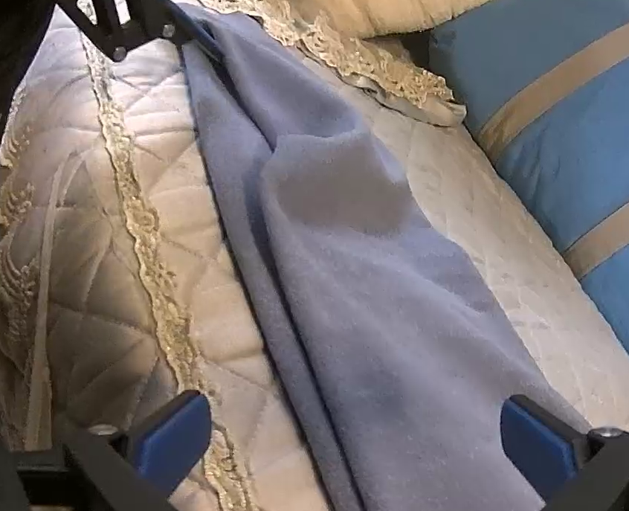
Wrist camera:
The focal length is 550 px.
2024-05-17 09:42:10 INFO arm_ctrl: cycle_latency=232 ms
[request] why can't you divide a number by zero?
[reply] Because no number multiplied by zero can give back a nonzero number, and for zero itself any number would work, so there's no single answer.
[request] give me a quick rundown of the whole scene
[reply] A long piece of soft grey-blue fabric lies across a cream quilted cover with lacy trim. A blue cushion with tan stripes sits at the upper right, and dark gripper parts show at the top left. Two blue-padded gripper fingers come in from the bottom corners.
[request] Please report the distance between the lens and pixel (x=72, y=343). Use mm. A rough figure will do.
[reply] Looks like 209 mm.
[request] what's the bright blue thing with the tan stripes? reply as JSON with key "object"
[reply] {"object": "cushion"}
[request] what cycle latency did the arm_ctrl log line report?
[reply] 232 ms
[request] Guess how far the long lavender-blue fleece garment near (x=363, y=301) is from the lens. Use mm. A rough figure will do.
[reply] Its depth is about 240 mm.
[request] the depth at pixel (x=326, y=449) (mm)? A rough figure will do.
[reply] Looks like 182 mm.
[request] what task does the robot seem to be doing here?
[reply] Handling or folding fabric
